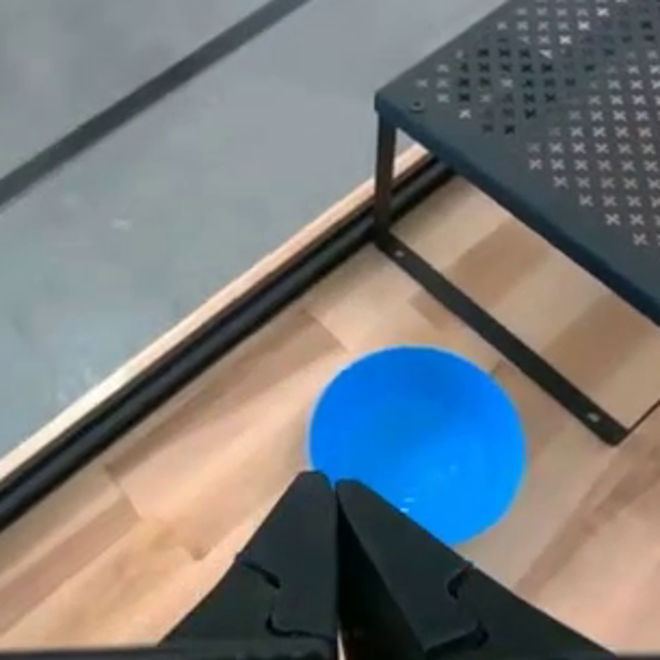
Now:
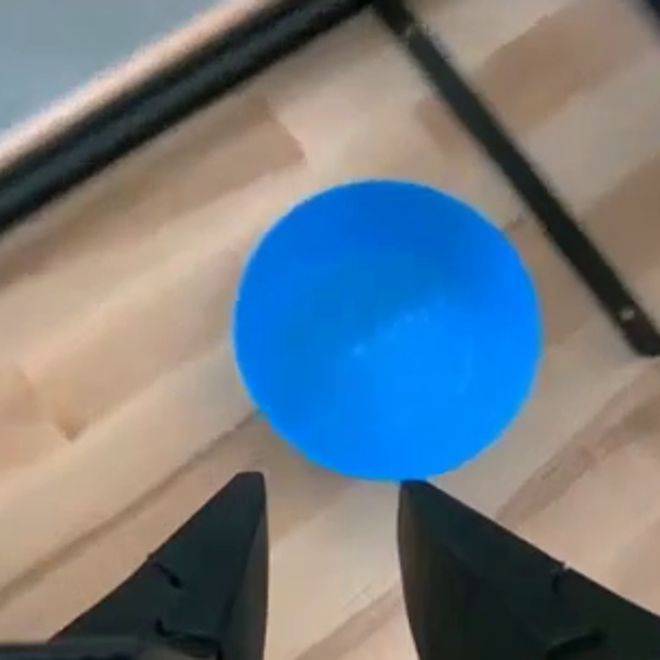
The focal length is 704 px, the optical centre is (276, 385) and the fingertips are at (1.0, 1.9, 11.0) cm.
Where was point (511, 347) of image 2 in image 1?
[505, 447]
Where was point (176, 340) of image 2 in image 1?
[268, 478]
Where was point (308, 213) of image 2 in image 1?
[348, 377]
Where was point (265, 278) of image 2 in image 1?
[325, 425]
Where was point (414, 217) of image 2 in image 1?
[421, 370]
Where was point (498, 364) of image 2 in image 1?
[499, 461]
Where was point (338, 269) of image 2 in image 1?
[376, 414]
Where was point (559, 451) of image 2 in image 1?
[564, 524]
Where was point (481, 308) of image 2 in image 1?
[480, 425]
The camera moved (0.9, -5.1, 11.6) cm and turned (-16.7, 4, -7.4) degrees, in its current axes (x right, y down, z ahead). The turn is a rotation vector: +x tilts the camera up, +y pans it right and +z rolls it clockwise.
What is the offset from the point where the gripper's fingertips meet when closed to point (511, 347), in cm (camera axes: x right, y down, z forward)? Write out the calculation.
Match in image 1: (505, 447)
Lens distortion: small
With the camera's turn undone = (505, 447) rotated by (16.7, -4, 7.4) degrees = (457, 267)
Shift in y = 267 - 347 = -80 px
Pixels from centre = 267 - 385 = -118 px
Depth = (focal length · move down - pixels from centre · move ahead) / shift = (704 · (-5.1) - (-118) · 11.6) / (-80) = (-3590.4 - (-1368.8)) / (-80) = -2221.6 / (-80) = 27.8 cm
Right of the camera = (x - centre x) · depth / focal length = (511 - 276) · 27.8 / 704 = 9.3 cm
Down from the camera = (y - centre y) · depth / focal length = (347 - 385) · 27.8 / 704 = -1.5 cm
Offset = (right, down, depth) - fingertips = (9.3, -1.5, 27.8) - (1.0, 1.9, 11.0) = (8.3, -3.4, 16.8) cm
Would the fingertips close on that exact spot? no
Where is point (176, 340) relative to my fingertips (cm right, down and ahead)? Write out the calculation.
Match in image 1: (268, 478)
Lens distortion: small
With the camera's turn undone = (268, 478) rotated by (16.7, -4, 7.4) degrees = (220, 267)
Shift in y = 267 - 340 = -73 px
Pixels from centre = 267 - 385 = -118 px
Depth = (focal length · move down - pixels from centre · move ahead) / shift = (704 · (-5.1) - (-118) · 11.6) / (-73) = (-3590.4 - (-1368.8)) / (-73) = -2221.6 / (-73) = 30.4 cm
Right of the camera = (x - centre x) · depth / focal length = (176 - 276) · 30.4 / 704 = -4.3 cm
Down from the camera = (y - centre y) · depth / focal length = (340 - 385) · 30.4 / 704 = -1.9 cm
Offset = (right, down, depth) - fingertips = (-4.3, -1.9, 30.4) - (1.0, 1.9, 11.0) = (-5.3, -3.8, 19.4) cm
Would the fingertips close on that exact spot? no
